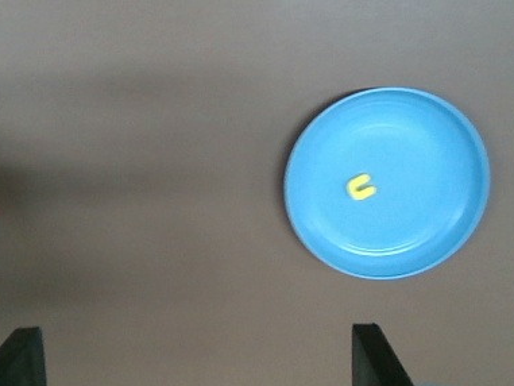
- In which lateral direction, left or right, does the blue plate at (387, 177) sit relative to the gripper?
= right
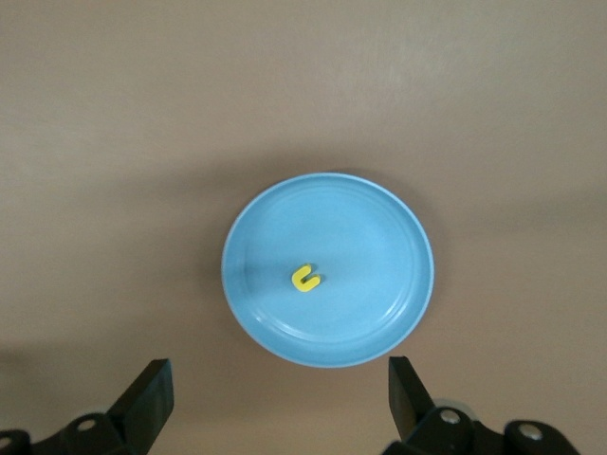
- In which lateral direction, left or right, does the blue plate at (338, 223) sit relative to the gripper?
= right
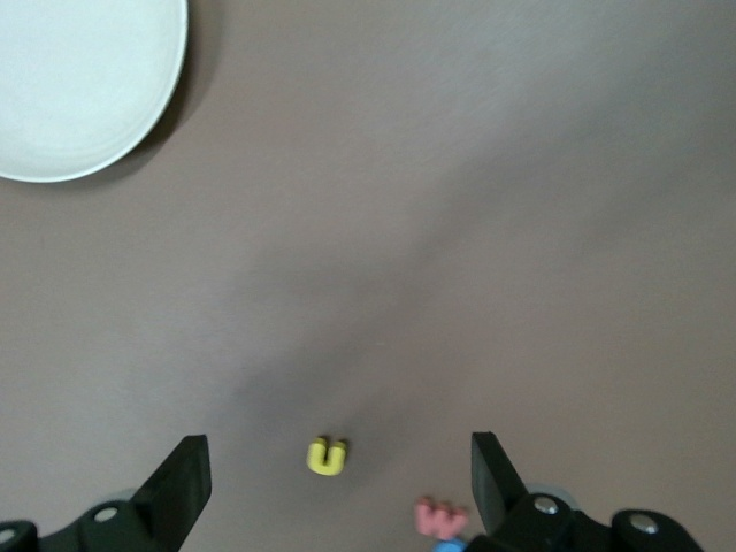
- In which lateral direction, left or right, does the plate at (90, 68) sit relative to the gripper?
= left
